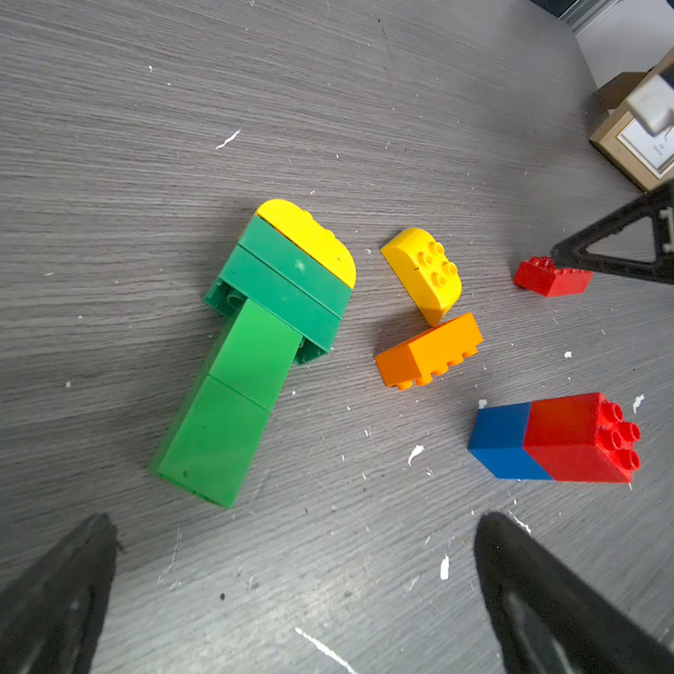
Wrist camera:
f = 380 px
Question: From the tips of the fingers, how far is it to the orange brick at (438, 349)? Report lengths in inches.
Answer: around 6 inches

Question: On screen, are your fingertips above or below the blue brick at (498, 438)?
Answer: below

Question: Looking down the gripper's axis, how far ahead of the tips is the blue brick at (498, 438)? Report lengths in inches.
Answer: around 5 inches

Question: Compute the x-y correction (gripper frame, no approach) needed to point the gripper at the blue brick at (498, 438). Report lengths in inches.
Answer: 5 inches to the right, 3 inches down

